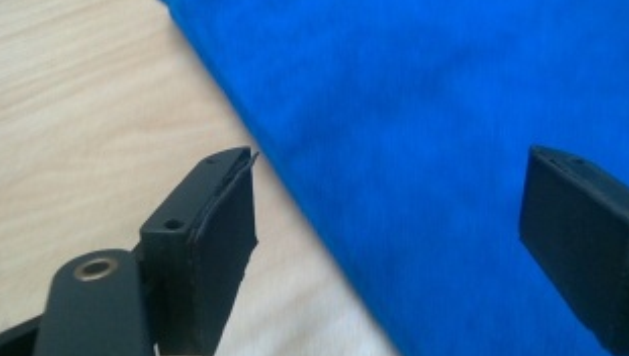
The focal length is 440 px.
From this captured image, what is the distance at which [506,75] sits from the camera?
0.190 meters

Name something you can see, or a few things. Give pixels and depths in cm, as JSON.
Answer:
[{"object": "cloth", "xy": [520, 61], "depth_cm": 19.4}]

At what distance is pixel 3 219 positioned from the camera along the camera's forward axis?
0.572ft

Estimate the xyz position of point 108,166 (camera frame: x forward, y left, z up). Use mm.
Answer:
(184, 84, 5)

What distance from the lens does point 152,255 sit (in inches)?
2.77

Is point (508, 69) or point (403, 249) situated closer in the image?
point (403, 249)

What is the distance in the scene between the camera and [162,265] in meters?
0.070

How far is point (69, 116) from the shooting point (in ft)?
0.658

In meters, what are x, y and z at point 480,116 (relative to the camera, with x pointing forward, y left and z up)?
(0.180, -0.070, 0.026)

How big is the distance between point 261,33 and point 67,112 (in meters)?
0.096

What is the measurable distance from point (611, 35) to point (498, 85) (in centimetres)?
7.1

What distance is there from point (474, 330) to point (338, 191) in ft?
0.218

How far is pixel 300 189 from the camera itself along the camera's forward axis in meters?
0.170

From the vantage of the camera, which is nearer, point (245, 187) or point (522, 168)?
point (245, 187)

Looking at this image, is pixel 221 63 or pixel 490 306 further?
pixel 221 63

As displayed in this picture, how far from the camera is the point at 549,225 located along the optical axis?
8.5 centimetres

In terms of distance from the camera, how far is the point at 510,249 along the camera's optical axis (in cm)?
14.9

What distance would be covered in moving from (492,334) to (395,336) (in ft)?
0.099
